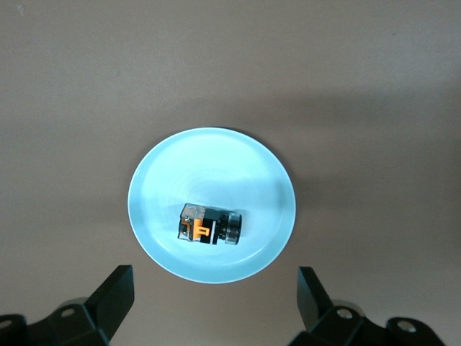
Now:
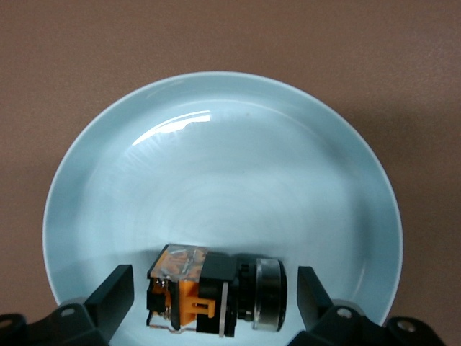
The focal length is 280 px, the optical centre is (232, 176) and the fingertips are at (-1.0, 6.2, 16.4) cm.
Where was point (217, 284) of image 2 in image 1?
[210, 221]
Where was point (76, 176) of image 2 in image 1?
[144, 168]
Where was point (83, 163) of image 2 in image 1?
[148, 163]
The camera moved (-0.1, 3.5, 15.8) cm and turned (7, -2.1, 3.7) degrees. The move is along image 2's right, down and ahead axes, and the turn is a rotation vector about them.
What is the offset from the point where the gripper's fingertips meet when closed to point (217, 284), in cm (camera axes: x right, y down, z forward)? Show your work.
In image 1: (210, 221)
Lens distortion: small
Without the rotation = (210, 221) rotated by (-7, 2.1, -3.7) degrees = (224, 258)
Shift in y = 258 - 284 = -26 px
Pixels from centre = 258 - 176 = 82 px
Depth = (focal length * move down - pixels from centre * move ahead) / shift = (280 * 3.5 - 82 * 15.8) / (-26) = (980 - 1295.6) / (-26) = -315.6 / (-26) = 12.1 cm
Right of the camera = (x - centre x) * depth / focal length = (217 - 232) * 12.1 / 280 = -0.6 cm
Down from the camera = (y - centre y) * depth / focal length = (284 - 176) * 12.1 / 280 = 4.7 cm
Offset = (right, down, depth) - fingertips = (-0.6, 4.7, 12.1) - (-1.0, 6.2, 16.4) = (0.4, -1.5, -4.3) cm
Is that point where the fingertips would close? maybe
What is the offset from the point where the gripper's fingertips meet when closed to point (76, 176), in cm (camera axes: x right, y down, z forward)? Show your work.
In image 1: (144, 168)
Lens distortion: small
Without the rotation = (144, 168) rotated by (-7, 2.1, -3.7) degrees = (156, 208)
Shift in x = 156 - 76 = 80 px
Pixels from centre = 156 - 232 = -76 px
Depth = (focal length * move right - pixels from centre * move ahead) / shift = (280 * (-0.1) - (-76) * 15.8) / 80 = (-28 - (-1200.8)) / 80 = 1172.8 / 80 = 14.7 cm
Right of the camera = (x - centre x) * depth / focal length = (76 - 232) * 14.7 / 280 = -8.2 cm
Down from the camera = (y - centre y) * depth / focal length = (176 - 176) * 14.7 / 280 = 0.0 cm
Offset = (right, down, depth) - fingertips = (-8.2, 0.0, 14.7) - (-1.0, 6.2, 16.4) = (-7.2, -6.2, -1.7) cm
Is that point where the fingertips would close? no
